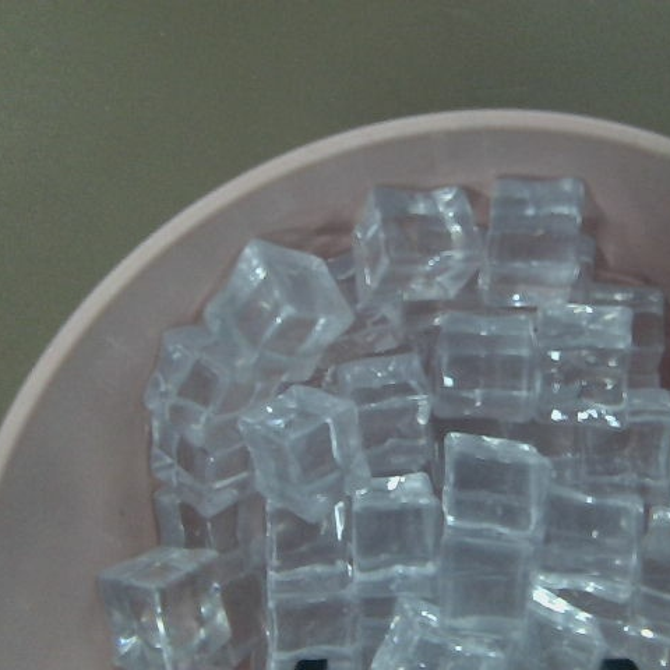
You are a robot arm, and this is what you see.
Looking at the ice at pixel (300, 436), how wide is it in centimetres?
2.6cm.
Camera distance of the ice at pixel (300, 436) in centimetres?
15.4cm.
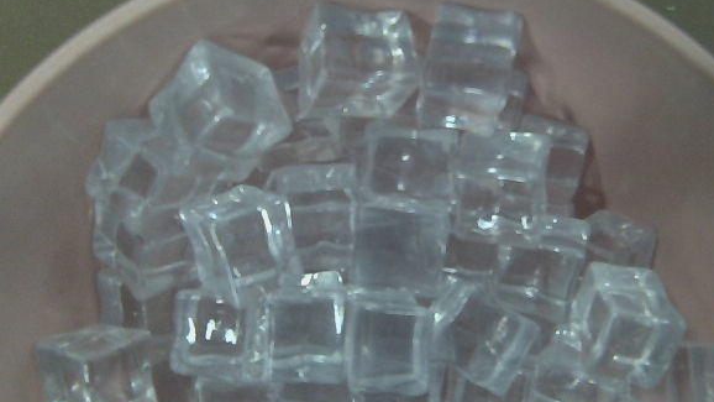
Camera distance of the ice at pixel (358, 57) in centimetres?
13.5cm.
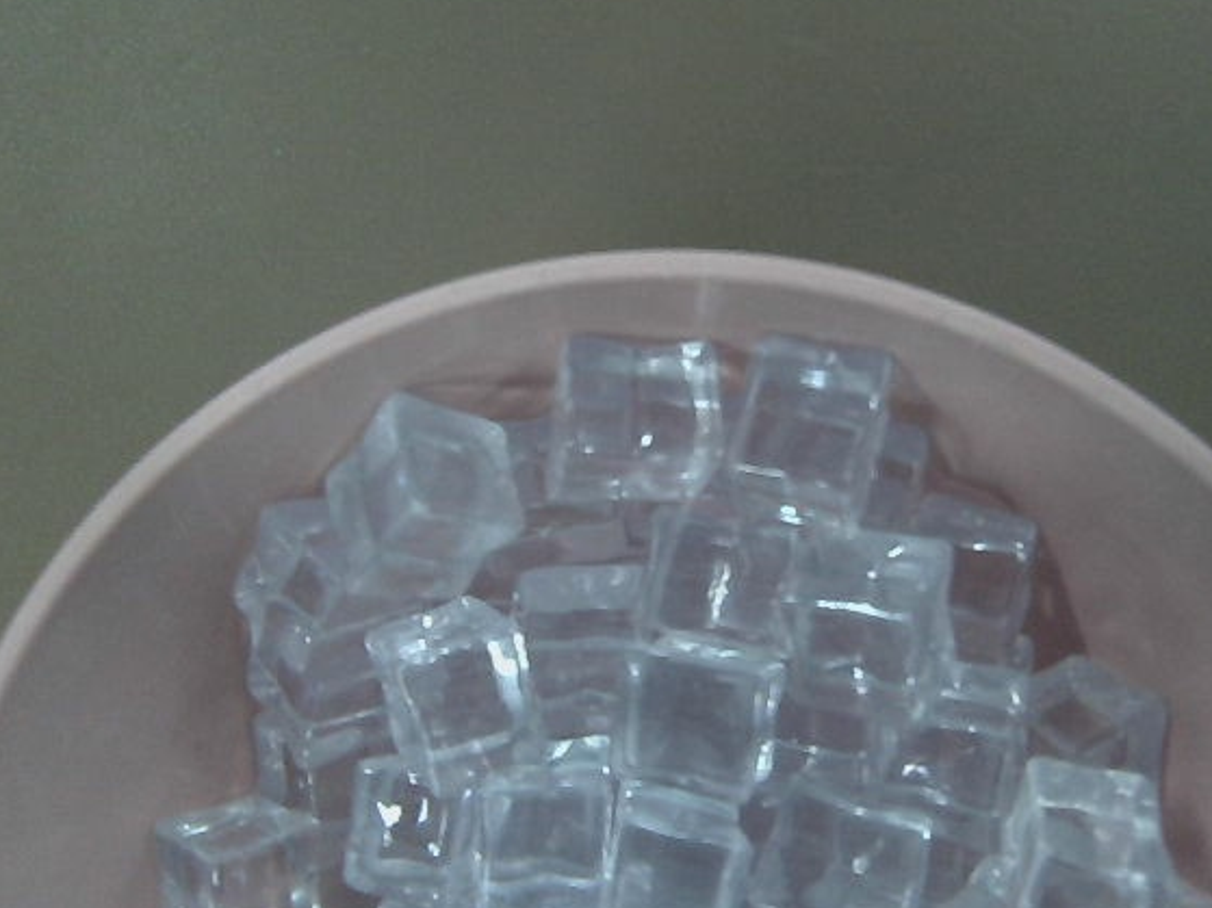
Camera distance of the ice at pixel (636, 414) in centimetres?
15.2cm.
